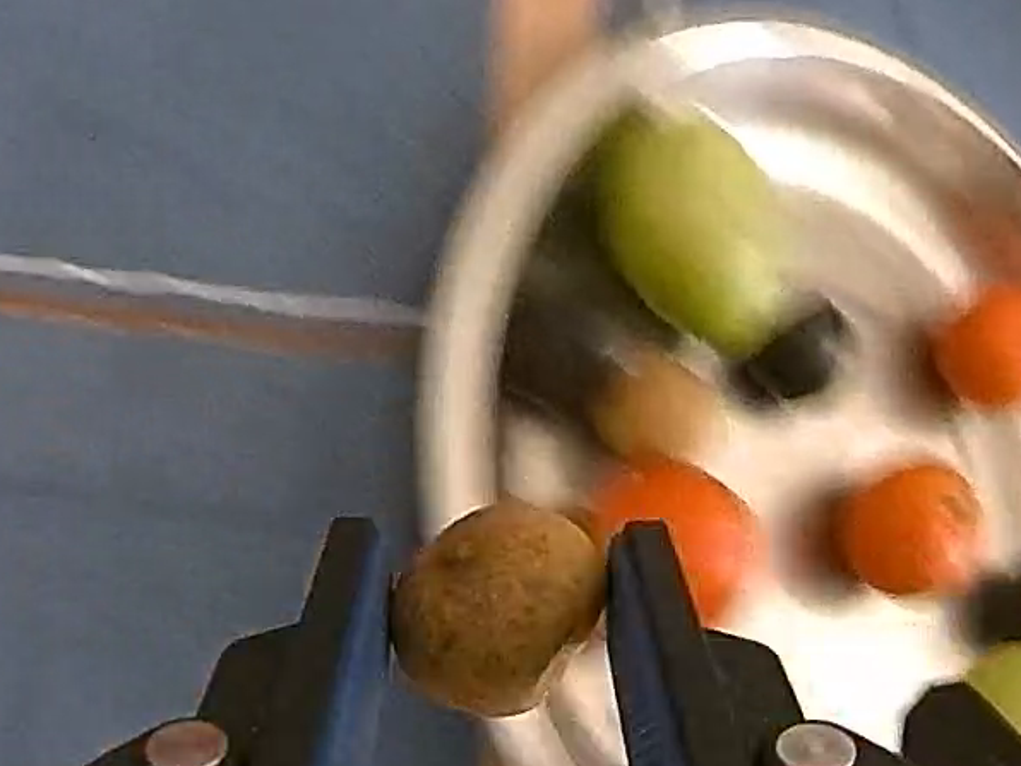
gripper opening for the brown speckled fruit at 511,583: 2.0 centimeters
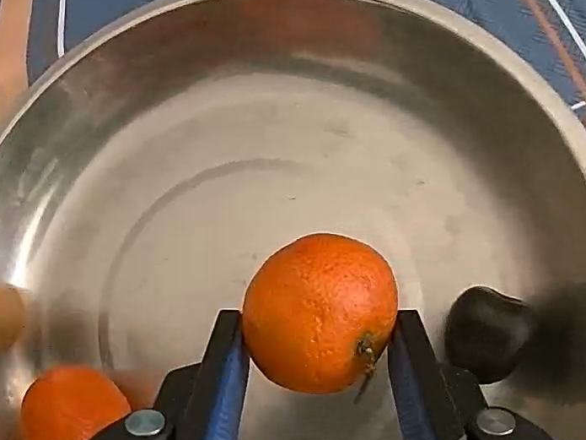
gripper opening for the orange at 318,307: 3.3 centimeters
